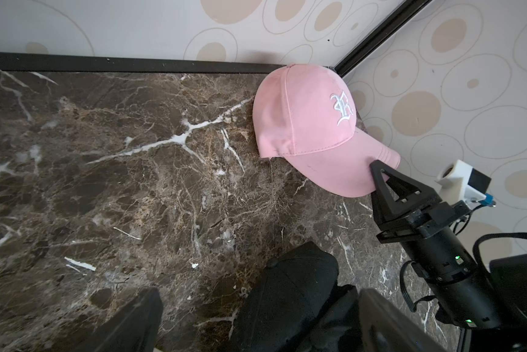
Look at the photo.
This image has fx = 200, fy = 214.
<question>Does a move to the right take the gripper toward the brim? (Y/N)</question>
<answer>Y</answer>
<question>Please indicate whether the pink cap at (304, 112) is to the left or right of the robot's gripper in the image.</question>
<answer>right</answer>
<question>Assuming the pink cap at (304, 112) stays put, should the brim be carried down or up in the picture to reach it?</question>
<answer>up</answer>
